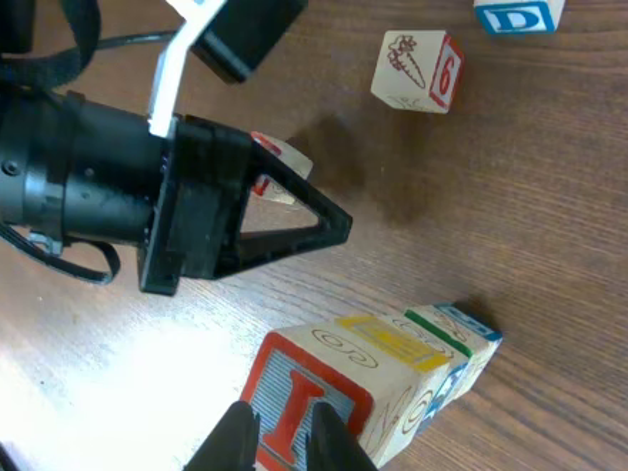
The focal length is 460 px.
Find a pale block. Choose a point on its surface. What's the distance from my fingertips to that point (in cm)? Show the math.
Where the fingertips would meet: at (280, 425), depth ≈ 9.5 cm
Pale block: at (420, 59), depth ≈ 21.2 cm
Forward = object depth - fingertip depth = 21.2 - 9.5 = 11.7 cm
Right of the fingertips ≈ 6.4 cm
Down from the fingertips ≈ -12.5 cm
Distance = √(forward² + right² + down²) = √(11.7² + 6.4² + (-12.5)²) = 18.3 cm
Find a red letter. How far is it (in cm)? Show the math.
Position in the image: (306, 390)
Opposite edges: (277, 453), (308, 380)
Apparent span = √((308 - 277)² + (453 - 380)²) = 79 px
Real span ≈ 1.9 cm
Depth = focal length × real span / apparent span = 460 × 1.9 / 79 = 11.1 cm
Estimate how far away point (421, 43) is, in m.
0.212
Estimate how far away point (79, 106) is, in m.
0.180
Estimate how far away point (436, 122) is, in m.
0.238
